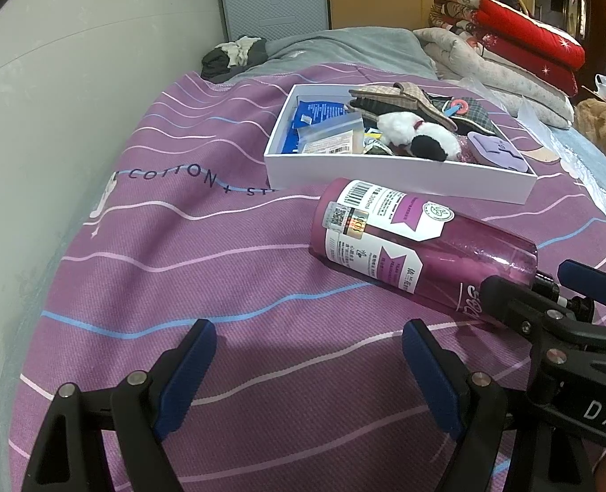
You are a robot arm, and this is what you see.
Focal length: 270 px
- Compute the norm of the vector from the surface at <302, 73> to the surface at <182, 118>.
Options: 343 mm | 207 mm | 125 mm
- 207 mm
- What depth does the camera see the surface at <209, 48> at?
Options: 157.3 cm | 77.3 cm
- 77.3 cm
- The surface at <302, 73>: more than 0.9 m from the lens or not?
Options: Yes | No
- No
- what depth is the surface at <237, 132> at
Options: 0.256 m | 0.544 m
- 0.256 m
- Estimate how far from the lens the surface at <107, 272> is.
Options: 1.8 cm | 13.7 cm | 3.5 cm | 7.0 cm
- 13.7 cm
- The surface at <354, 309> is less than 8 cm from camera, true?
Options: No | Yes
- No
